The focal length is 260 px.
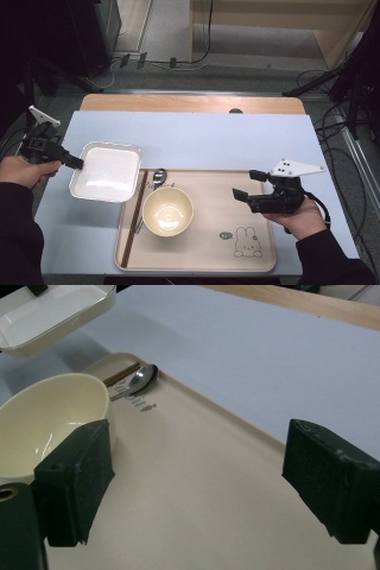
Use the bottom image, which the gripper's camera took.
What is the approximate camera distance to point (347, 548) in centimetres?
18.3

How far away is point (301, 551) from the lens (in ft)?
0.610

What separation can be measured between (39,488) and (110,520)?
17.6 centimetres

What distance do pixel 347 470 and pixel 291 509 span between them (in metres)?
0.149

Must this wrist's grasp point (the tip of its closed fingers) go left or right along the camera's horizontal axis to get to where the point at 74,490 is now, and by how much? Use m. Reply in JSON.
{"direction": "left", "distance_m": 0.036}

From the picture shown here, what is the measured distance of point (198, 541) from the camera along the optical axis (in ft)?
0.661

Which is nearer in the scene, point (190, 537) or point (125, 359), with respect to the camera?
point (190, 537)

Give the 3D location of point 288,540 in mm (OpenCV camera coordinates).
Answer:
(73, 84, 192)

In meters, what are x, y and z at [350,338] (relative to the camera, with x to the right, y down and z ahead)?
(0.207, -0.114, 0.336)

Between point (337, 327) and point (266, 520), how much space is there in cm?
29.7

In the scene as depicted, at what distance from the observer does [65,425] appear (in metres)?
0.289

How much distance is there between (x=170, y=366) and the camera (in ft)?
1.183

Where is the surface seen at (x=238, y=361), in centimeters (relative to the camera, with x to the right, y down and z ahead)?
(6.3, -8.7, 34.3)

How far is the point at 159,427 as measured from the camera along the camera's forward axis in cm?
28.6

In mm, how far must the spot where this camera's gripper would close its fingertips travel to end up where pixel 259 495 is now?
127

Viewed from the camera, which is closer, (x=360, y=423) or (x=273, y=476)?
(x=273, y=476)

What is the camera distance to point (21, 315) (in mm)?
376

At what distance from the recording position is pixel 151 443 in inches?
10.75

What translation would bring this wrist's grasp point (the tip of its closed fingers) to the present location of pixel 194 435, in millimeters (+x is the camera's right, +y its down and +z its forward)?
(-2, 2, 158)

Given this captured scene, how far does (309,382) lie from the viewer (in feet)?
0.975

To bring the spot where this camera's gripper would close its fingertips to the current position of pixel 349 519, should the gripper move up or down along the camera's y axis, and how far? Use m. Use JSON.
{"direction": "down", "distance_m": 0.019}

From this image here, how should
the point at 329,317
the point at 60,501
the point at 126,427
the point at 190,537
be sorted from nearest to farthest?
the point at 60,501, the point at 190,537, the point at 126,427, the point at 329,317

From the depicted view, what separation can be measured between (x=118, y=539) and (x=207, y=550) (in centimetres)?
7.4

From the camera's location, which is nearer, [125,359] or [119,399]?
[119,399]

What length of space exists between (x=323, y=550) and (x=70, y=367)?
1.317ft

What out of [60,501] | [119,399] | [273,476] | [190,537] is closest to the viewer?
[60,501]

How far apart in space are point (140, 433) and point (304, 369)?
20.8 centimetres
